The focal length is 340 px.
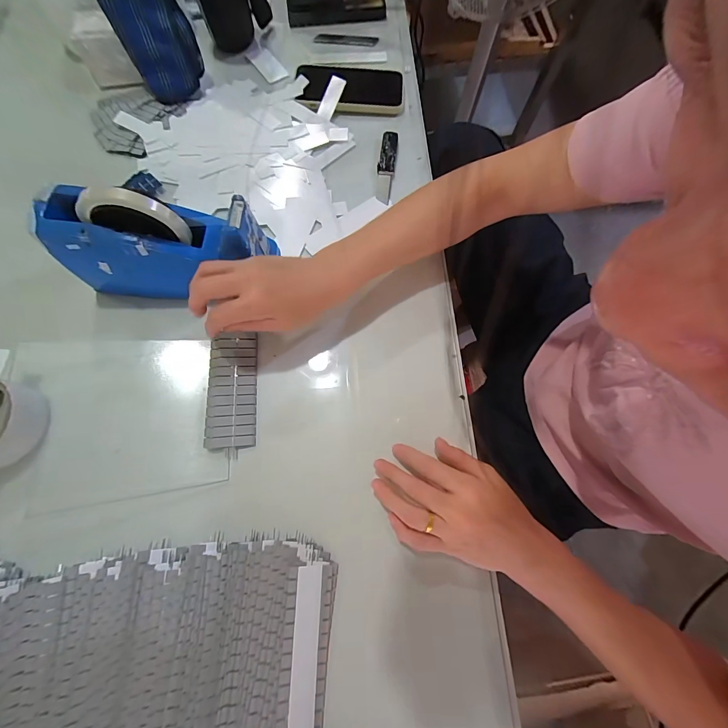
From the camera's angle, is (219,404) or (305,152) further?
(305,152)

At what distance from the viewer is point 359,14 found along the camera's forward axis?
1.838ft

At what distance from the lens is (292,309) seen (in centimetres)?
31.9

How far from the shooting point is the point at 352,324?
0.397 m

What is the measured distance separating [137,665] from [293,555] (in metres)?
0.146

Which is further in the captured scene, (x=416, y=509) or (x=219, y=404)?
(x=219, y=404)

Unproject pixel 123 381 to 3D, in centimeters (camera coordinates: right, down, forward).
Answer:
(-26.1, 1.9, 37.2)

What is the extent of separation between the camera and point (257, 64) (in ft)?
1.716

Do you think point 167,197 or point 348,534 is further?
point 167,197

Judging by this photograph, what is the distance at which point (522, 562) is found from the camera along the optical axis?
0.991 feet

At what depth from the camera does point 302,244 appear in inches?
16.77

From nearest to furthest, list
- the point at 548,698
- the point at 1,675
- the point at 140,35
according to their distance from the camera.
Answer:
the point at 1,675 < the point at 140,35 < the point at 548,698

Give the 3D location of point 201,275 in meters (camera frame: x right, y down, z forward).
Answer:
(-0.143, -0.078, 0.299)

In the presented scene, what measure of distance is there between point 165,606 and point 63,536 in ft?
0.404

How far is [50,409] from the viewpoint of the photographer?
0.366 metres

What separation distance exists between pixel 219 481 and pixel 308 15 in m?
0.732

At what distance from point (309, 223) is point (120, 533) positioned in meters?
0.390

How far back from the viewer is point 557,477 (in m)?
0.420

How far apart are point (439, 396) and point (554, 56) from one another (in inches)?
57.84

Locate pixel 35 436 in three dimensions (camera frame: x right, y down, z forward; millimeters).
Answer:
(-338, 74, 353)

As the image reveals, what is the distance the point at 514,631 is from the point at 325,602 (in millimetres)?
327

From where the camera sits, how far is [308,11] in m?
0.556

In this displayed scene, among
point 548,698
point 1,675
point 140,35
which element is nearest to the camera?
point 1,675
